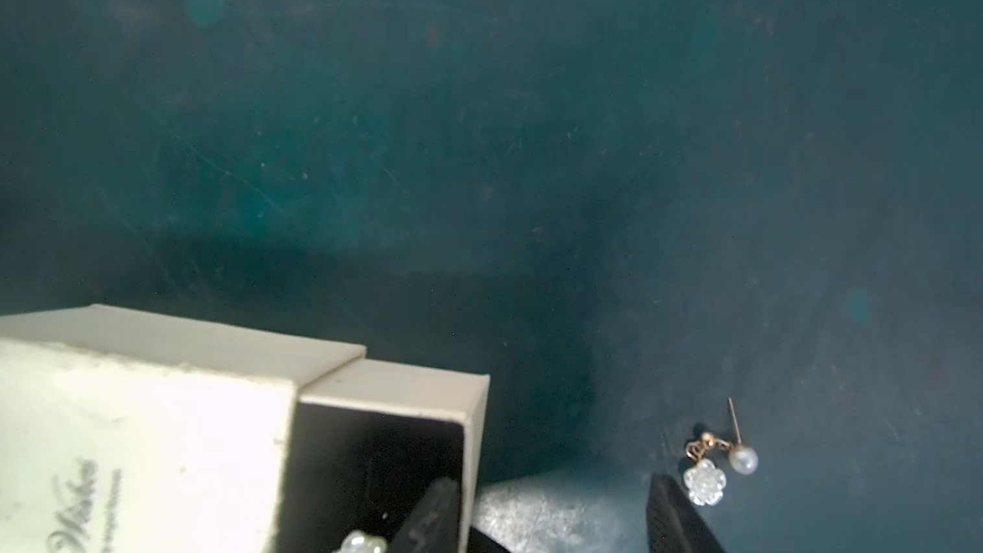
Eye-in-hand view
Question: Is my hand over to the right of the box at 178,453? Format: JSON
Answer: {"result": true}

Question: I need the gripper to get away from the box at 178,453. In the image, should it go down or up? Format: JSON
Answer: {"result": "down"}

